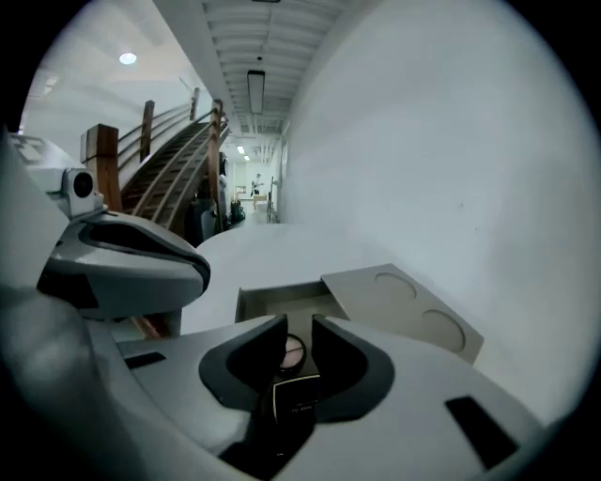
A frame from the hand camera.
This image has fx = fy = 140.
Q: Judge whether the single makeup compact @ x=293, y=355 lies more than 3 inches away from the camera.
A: Yes
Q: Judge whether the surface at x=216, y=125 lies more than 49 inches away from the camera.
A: Yes
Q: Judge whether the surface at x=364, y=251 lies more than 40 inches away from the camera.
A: No
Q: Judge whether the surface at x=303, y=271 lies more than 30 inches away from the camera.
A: No
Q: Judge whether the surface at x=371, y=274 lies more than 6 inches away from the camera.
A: Yes
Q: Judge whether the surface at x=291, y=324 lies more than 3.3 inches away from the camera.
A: Yes
